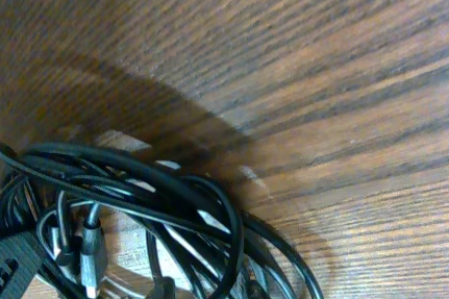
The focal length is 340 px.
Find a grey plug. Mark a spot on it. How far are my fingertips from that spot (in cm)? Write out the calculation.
Where the fingertips would meet: at (211, 295), depth ≈ 9.5 cm
Grey plug: at (93, 249), depth ≈ 14.2 cm
Forward = object depth − fingertip depth = 14.2 − 9.5 = 4.7 cm
Right of the fingertips ≈ -5.0 cm
Down from the fingertips ≈ -0.2 cm
Straight-line distance = √(forward² + right² + down²) = √(4.7² + (-5.0)² + (-0.2)²) = 6.9 cm
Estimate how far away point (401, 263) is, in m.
0.095
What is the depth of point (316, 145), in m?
0.086
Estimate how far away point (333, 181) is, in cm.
9.0
